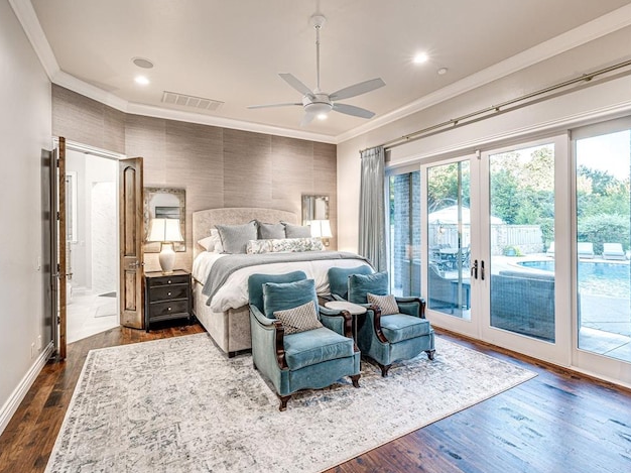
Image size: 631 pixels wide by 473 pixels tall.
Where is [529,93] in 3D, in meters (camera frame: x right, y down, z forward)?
(2.17, -1.45, 3.44)

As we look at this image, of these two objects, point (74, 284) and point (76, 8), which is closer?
point (76, 8)

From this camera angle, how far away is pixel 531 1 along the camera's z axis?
8.71ft

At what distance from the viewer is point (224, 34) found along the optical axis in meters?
3.12

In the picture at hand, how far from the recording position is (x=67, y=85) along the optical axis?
391cm

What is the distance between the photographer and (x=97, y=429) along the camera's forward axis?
2.32 m

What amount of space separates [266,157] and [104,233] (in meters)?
4.17

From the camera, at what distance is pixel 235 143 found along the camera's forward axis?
5640mm

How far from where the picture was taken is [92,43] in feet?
10.6

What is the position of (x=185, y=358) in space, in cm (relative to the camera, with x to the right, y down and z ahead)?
(-137, 129, 359)

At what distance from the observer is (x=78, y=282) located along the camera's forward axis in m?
7.18

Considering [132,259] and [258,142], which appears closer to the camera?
[132,259]

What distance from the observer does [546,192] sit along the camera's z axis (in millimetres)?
3474

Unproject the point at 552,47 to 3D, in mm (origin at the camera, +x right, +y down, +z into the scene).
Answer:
(2248, -1786, 3213)

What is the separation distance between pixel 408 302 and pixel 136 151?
4.28 m

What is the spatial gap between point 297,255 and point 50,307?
2.69 m

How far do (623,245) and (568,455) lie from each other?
6.28 feet

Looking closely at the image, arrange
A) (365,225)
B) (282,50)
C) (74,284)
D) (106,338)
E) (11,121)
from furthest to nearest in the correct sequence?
(74,284), (365,225), (106,338), (282,50), (11,121)

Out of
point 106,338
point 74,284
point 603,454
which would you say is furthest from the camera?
point 74,284

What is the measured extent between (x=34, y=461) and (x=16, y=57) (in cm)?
291

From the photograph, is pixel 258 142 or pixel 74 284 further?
pixel 74 284

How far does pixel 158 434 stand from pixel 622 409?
3335 mm

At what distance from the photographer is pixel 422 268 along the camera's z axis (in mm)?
4892
